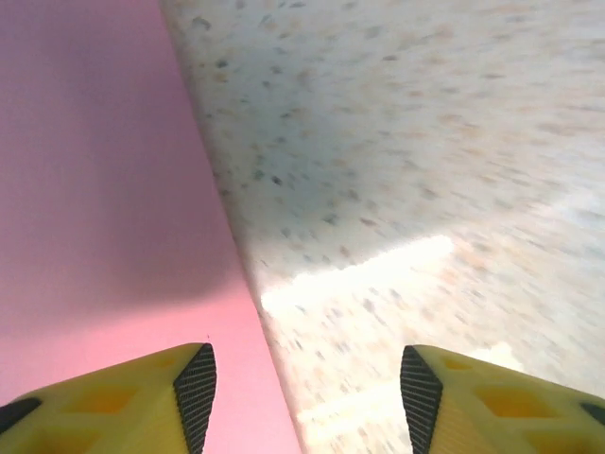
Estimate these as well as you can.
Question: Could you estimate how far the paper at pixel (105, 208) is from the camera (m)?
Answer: Around 0.108 metres.

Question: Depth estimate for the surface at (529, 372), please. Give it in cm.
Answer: 14.6 centimetres or so.

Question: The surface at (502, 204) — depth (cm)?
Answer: I'd say 12.1 centimetres.

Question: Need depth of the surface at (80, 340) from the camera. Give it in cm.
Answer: It's about 12.1 centimetres away.

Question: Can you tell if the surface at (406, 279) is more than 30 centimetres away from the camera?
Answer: Nope.

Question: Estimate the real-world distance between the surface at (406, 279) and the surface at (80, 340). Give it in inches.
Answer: Approximately 4.4 inches.

